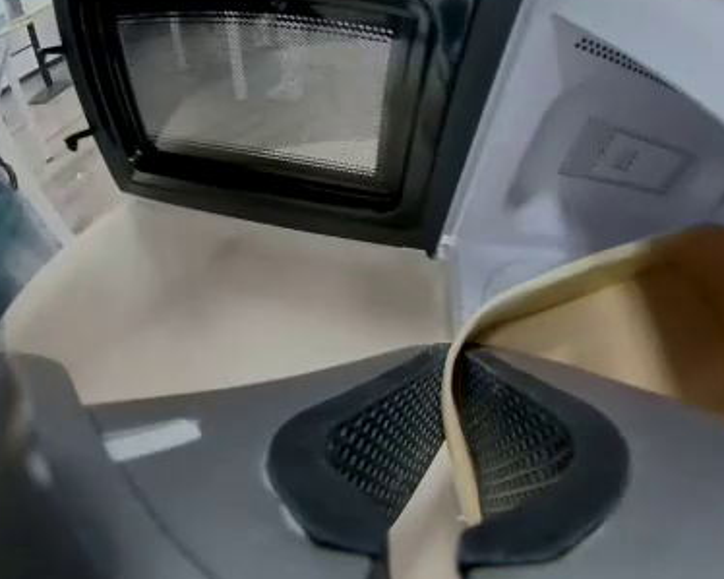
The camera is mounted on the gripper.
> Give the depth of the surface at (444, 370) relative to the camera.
10.4 centimetres
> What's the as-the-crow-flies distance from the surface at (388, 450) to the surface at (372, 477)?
0.9 centimetres
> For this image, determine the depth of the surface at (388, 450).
9.1 centimetres
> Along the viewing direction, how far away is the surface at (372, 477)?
8.7 centimetres
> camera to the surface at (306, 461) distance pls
6.4 centimetres
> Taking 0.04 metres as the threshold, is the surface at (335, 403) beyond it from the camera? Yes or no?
Yes
